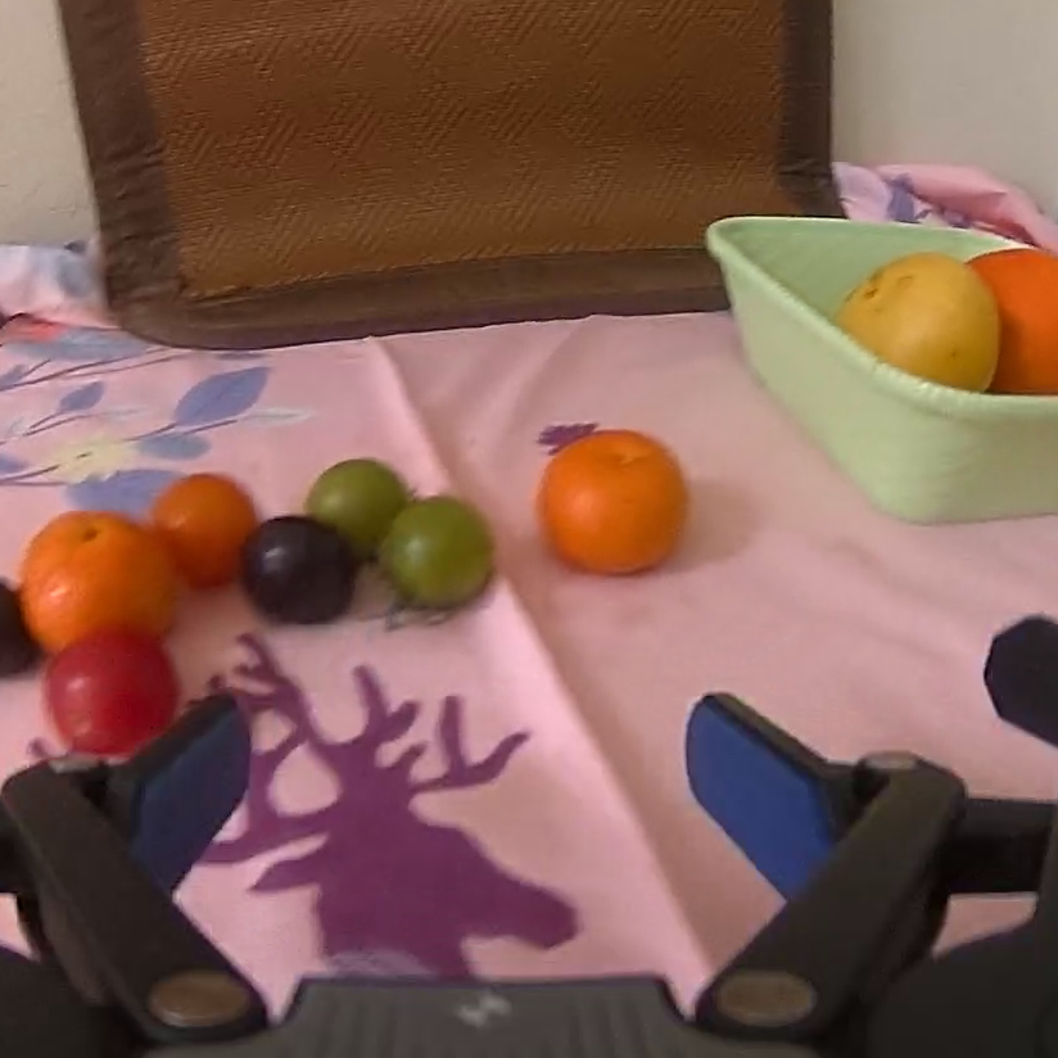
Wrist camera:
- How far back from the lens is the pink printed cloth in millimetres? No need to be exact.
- Around 238 millimeters
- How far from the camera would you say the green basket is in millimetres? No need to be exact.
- Around 256 millimeters
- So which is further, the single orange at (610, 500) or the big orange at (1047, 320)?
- The big orange
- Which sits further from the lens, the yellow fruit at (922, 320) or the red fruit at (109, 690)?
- The yellow fruit
